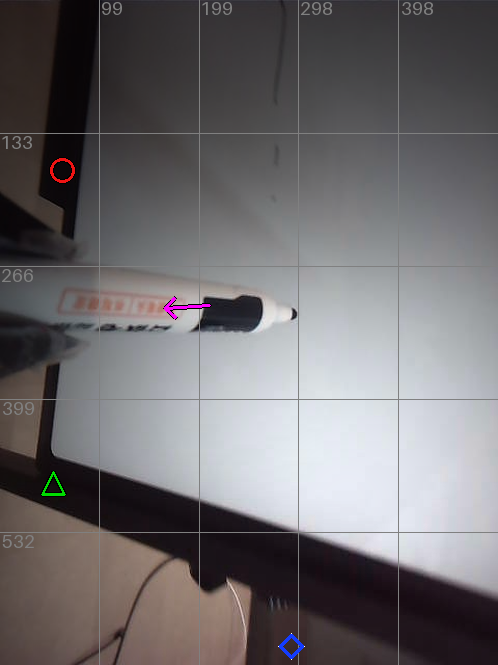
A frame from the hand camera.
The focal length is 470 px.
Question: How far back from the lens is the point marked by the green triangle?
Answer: About 38.1 centimetres from the camera.

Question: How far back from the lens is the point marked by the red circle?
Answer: 40.6 centimetres.

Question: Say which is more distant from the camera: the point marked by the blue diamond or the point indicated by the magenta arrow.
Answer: The point marked by the blue diamond is the farther one.

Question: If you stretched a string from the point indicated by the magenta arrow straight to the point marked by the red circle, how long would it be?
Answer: That's roughly 35.1 centimetres.

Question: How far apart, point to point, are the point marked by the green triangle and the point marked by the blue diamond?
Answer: Approximately 206.5 centimetres.

